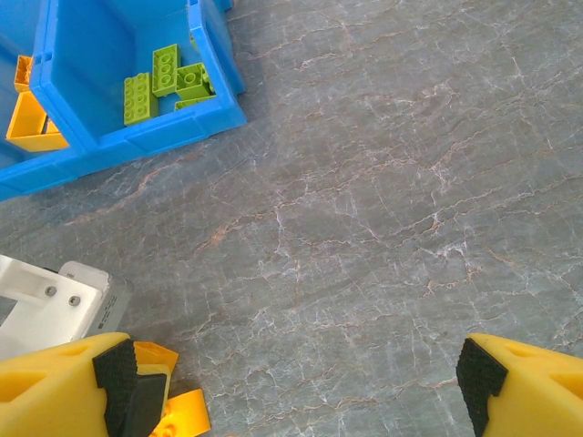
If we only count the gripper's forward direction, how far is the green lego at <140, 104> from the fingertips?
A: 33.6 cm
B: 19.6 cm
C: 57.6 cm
A: 33.6 cm
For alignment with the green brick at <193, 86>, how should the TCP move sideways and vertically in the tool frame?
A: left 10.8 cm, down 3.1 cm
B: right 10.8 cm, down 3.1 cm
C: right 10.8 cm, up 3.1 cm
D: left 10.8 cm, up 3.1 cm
D: left 10.8 cm, up 3.1 cm
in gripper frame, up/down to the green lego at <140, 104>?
Up 1.2 cm.
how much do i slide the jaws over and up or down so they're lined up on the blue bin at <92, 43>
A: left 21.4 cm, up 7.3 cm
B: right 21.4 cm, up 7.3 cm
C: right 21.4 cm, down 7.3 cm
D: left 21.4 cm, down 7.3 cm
A: left 21.4 cm, up 7.3 cm
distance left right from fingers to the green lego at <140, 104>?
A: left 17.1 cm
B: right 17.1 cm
A: left 17.1 cm
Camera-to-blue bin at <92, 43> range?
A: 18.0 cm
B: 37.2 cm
B: 37.2 cm
